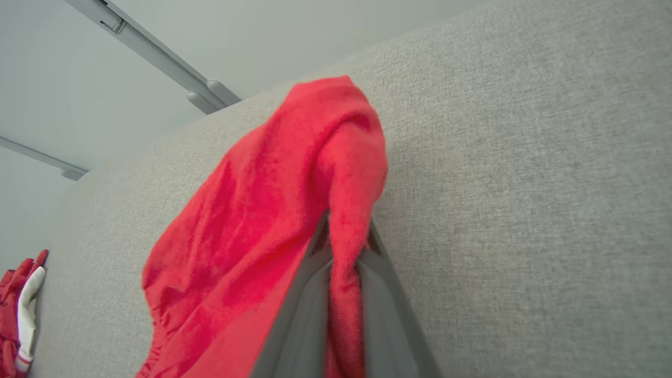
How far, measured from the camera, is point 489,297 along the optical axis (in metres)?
0.103

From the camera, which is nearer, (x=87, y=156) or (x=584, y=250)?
(x=584, y=250)

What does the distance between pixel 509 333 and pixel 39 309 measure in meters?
0.441

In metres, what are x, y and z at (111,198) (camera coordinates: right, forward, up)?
(-0.250, 0.300, -0.010)

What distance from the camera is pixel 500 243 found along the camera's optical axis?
109mm

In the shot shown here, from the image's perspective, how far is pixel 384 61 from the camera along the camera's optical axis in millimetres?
187

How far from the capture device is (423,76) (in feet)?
0.540

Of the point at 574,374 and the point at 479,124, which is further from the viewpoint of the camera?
the point at 479,124

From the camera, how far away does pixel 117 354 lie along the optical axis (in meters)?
0.186

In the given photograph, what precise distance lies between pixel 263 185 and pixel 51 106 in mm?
997

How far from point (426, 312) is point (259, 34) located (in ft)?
1.814

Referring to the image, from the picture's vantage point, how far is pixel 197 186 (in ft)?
0.733

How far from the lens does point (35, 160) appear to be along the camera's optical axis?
1.002 metres

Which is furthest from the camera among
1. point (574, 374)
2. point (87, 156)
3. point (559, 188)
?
point (87, 156)

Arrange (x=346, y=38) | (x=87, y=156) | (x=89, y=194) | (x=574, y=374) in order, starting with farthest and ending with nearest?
1. (x=87, y=156)
2. (x=346, y=38)
3. (x=89, y=194)
4. (x=574, y=374)

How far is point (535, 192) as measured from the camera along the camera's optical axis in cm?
11.1

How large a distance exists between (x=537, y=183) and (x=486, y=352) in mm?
70

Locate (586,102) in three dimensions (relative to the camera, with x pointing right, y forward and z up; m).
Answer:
(0.110, 0.117, 0.038)

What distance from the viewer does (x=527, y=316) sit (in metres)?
0.096

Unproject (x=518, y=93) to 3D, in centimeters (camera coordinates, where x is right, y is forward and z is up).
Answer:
(9.0, 13.3, 4.6)

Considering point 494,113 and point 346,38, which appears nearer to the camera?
point 494,113

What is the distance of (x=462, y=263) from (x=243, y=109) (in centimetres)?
21.6

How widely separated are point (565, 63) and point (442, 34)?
0.073m
